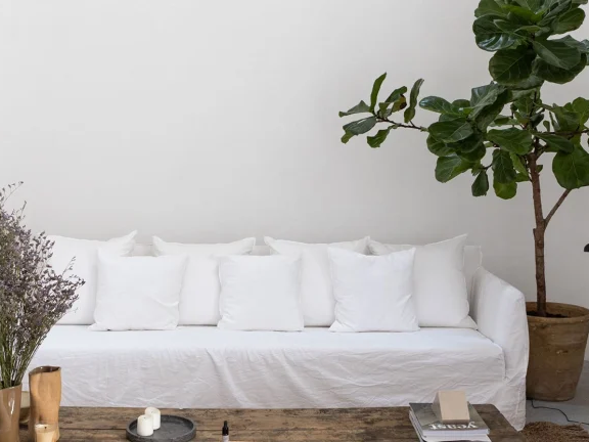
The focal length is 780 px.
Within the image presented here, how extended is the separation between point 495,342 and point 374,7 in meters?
2.29

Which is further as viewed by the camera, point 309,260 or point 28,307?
point 309,260

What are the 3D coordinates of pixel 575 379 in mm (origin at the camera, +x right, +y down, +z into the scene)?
(1605, 904, 4541)

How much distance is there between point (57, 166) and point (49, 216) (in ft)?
1.10

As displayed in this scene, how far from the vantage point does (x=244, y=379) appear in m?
4.05

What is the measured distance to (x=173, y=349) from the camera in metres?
4.03

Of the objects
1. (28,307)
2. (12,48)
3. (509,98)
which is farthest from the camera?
(12,48)

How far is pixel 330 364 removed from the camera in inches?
160

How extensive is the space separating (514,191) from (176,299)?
2.01 m

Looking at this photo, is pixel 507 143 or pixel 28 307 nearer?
pixel 28 307

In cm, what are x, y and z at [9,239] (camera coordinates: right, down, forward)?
(-84, 6, 229)

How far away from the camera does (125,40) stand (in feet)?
16.6

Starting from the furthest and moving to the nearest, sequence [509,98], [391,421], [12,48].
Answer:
[12,48] → [509,98] → [391,421]

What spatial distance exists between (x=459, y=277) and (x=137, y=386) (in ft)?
6.34

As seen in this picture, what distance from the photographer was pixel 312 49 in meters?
5.10

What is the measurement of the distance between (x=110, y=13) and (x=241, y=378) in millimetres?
2544

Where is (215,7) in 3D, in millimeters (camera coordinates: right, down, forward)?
(-515, -1384, 5062)

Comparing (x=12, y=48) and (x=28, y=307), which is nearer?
(x=28, y=307)

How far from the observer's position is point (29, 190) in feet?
16.7

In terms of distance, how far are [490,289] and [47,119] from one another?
9.76ft

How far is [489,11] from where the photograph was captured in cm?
387

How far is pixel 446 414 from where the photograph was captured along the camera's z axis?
112 inches

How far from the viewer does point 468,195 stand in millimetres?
5200
